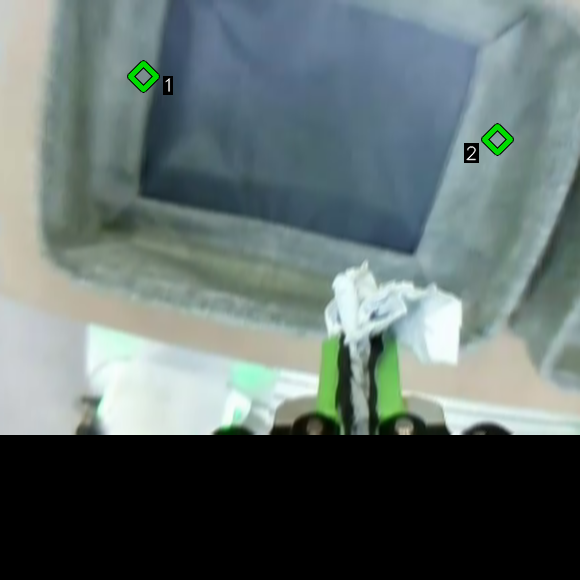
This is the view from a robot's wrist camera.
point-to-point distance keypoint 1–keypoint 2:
239mm
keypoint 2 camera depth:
304mm
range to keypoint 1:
307mm
